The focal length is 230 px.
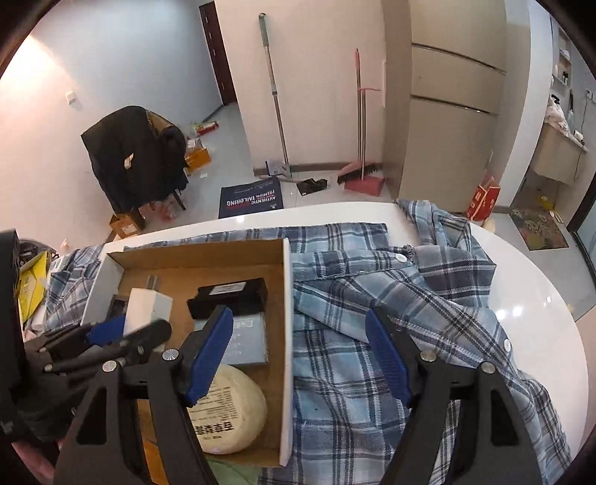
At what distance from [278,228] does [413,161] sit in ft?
3.325

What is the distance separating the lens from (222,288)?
7.59 inches

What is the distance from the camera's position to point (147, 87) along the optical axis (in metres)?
1.609

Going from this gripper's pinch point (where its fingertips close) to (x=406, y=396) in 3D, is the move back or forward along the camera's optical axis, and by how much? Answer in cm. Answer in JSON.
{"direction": "back", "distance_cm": 7.1}

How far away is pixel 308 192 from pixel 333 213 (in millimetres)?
1214

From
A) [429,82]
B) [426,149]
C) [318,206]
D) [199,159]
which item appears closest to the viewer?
[318,206]

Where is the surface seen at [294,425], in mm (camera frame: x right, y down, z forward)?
(-2, 136, 138)

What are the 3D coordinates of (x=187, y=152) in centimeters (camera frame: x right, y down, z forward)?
(-101.7, -89.6, 181.6)

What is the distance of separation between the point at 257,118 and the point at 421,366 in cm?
155.9

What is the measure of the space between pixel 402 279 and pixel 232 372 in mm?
159

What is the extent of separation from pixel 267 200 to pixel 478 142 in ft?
4.284

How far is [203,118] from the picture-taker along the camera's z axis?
287.4 cm

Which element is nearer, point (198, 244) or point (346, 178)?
point (198, 244)

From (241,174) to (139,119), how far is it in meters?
0.942

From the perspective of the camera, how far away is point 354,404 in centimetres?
14.0

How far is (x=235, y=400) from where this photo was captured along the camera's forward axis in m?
0.117

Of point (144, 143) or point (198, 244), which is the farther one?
point (144, 143)

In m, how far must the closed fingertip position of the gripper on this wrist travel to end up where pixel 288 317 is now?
0.028

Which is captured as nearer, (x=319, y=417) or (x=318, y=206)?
(x=319, y=417)

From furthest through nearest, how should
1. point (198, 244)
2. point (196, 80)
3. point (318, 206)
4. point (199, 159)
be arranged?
point (196, 80), point (199, 159), point (318, 206), point (198, 244)

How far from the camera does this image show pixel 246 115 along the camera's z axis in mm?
1294

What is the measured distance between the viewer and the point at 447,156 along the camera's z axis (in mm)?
903

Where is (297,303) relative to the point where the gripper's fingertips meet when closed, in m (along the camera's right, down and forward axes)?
(-0.001, 0.013, 0.076)

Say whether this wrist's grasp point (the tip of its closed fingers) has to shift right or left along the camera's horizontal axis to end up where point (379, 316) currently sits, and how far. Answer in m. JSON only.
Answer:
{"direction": "right", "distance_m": 0.037}

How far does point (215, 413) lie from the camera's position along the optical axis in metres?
0.113

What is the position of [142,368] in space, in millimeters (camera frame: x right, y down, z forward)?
(-59, 45, 64)

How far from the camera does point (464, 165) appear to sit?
91.4 centimetres
